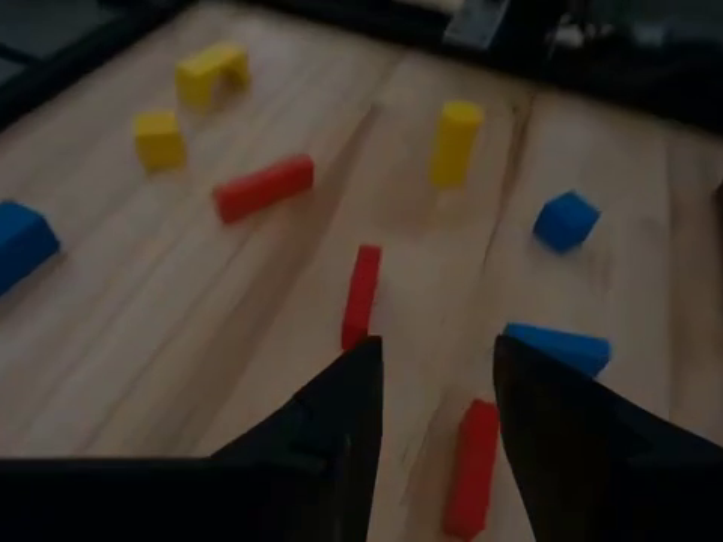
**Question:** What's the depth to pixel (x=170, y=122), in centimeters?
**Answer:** 37.4cm

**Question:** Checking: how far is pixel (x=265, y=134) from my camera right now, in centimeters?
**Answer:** 42.2cm

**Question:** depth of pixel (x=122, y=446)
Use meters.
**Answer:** 0.255m

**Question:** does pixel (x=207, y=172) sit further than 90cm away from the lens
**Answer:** no

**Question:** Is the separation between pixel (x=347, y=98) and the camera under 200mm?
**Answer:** no

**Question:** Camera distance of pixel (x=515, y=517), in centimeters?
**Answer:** 24.2cm

